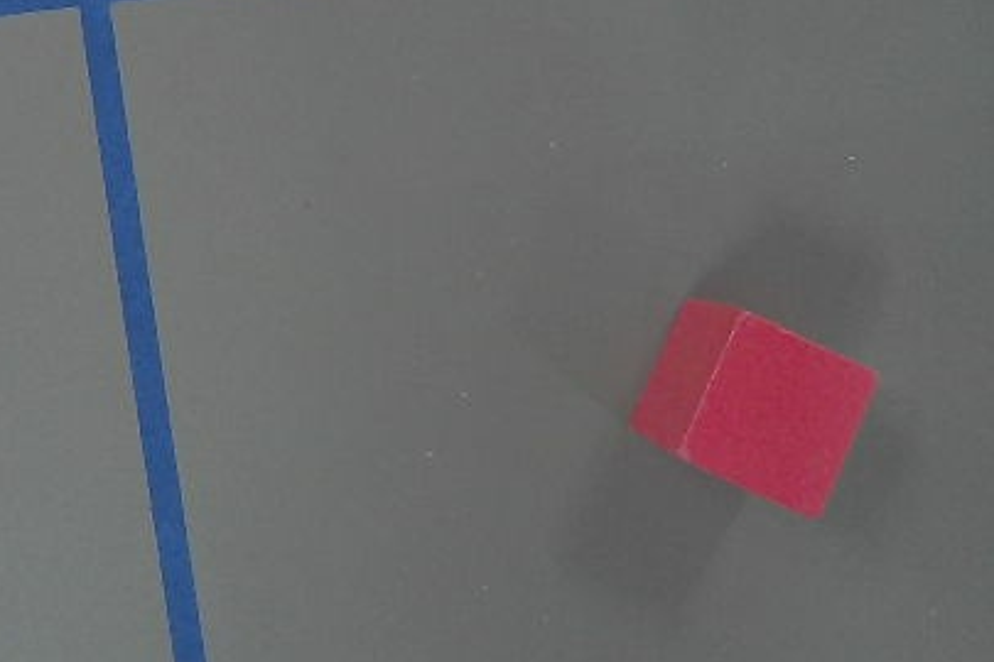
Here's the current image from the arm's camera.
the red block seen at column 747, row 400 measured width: 3 in
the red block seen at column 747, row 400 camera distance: 14 in
